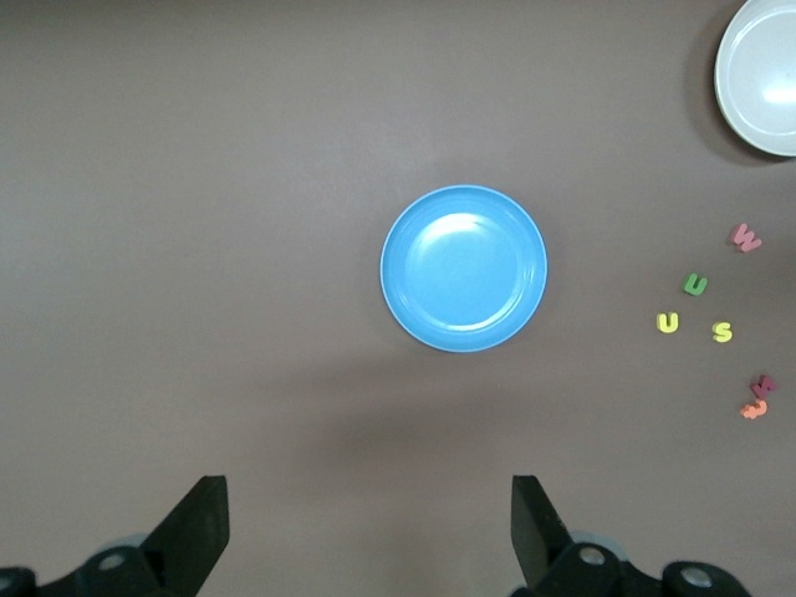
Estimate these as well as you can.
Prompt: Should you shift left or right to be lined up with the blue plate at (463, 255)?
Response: Should be right.

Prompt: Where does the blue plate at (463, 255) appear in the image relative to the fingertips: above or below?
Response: In the image, the blue plate at (463, 255) is above the fingertips.

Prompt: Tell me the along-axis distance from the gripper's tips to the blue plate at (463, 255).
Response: 430 millimetres forward.

